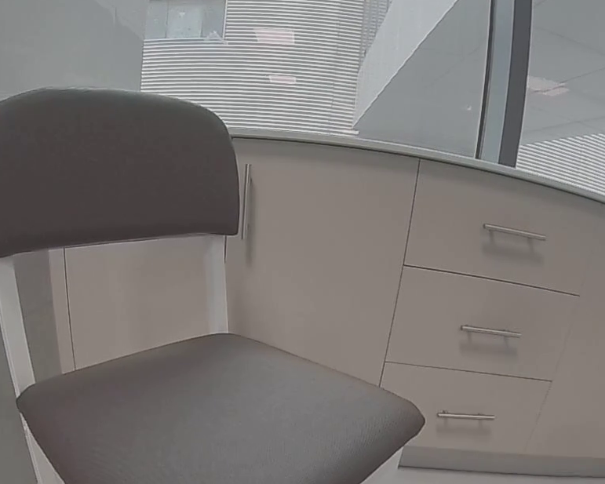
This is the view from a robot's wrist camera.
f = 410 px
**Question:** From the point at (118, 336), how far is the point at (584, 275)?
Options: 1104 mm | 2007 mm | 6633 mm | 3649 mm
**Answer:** 1104 mm

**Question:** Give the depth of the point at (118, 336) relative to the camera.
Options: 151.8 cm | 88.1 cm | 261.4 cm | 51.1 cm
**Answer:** 88.1 cm

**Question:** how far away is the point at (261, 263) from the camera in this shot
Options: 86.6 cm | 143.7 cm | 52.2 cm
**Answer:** 86.6 cm

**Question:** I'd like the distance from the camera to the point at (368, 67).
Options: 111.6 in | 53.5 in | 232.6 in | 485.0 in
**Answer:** 53.5 in

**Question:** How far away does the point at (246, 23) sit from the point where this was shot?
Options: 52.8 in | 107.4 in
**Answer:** 52.8 in

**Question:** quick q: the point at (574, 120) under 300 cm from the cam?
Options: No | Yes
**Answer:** Yes

